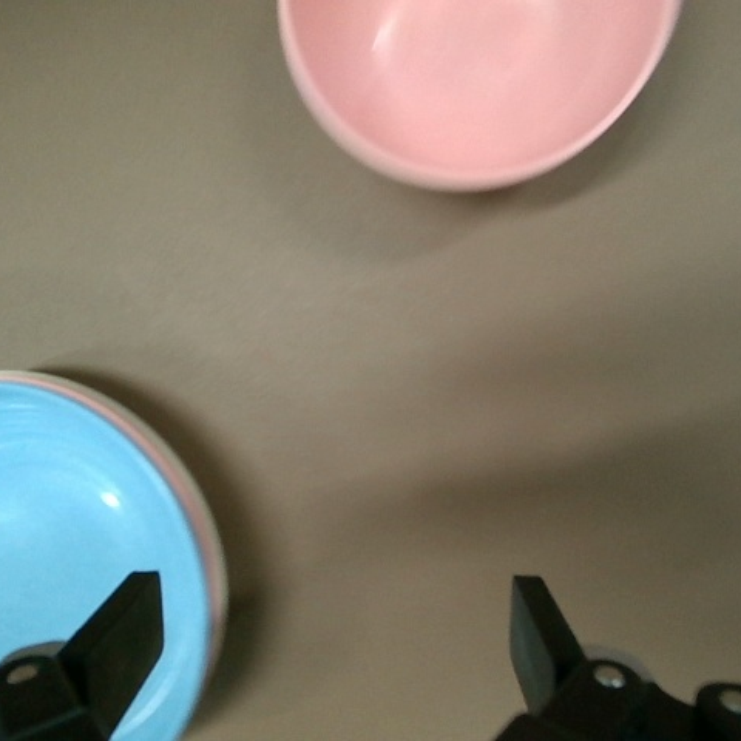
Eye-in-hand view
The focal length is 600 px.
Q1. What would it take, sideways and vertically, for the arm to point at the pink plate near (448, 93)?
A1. right 39 millimeters and up 165 millimeters

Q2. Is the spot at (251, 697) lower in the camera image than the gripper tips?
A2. yes

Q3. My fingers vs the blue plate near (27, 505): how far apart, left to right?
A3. left 162 millimeters

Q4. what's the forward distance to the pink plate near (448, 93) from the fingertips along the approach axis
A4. 101 millimeters

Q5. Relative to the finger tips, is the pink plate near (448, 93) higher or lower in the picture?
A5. higher

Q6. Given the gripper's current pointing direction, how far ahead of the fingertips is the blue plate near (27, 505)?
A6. 126 millimeters

